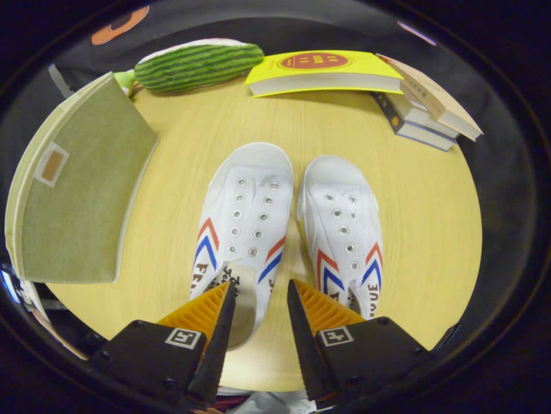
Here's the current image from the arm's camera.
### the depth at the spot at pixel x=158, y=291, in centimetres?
Maybe 15.6 centimetres.

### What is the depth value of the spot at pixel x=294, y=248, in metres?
The camera is 0.185 metres from the spot at pixel x=294, y=248.

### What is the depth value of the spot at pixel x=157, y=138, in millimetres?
The depth is 235 millimetres.

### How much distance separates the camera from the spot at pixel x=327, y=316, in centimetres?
Roughly 8.9 centimetres from the viewpoint.

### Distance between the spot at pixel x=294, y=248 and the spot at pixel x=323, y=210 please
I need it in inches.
Just about 2.2 inches.

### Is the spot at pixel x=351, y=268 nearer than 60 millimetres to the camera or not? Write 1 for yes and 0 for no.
0

